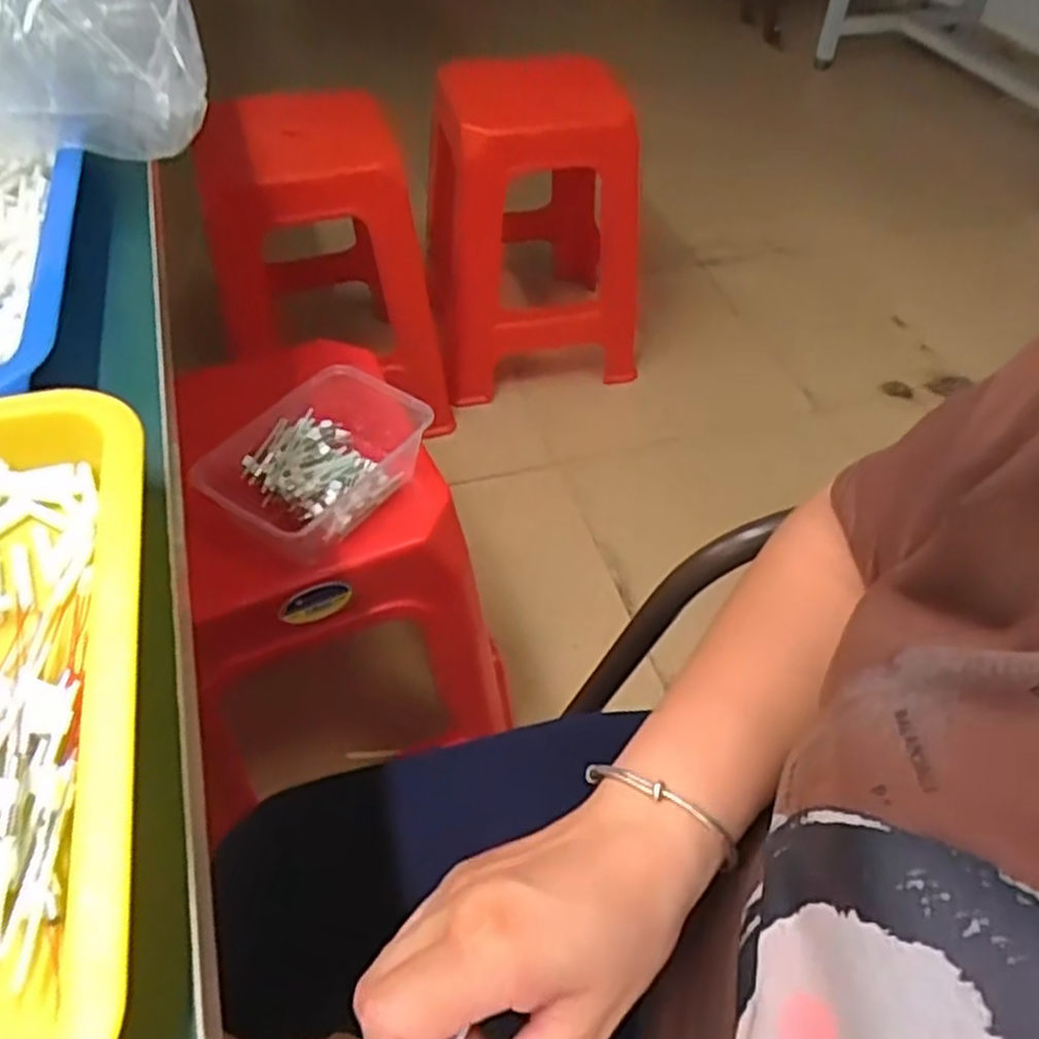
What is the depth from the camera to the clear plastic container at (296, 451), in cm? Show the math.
Edges: (243, 523), (414, 397)
Actual size across the line of sight ~ 17.3 cm
Apparent size = sqrt((414 - 243)**2 + (523 - 397)**2) = 212 px
Focal length ~ 810 px
Distance = focal length * actual size / apparent size = 810 * 17.3 / 212 = 66.1 cm
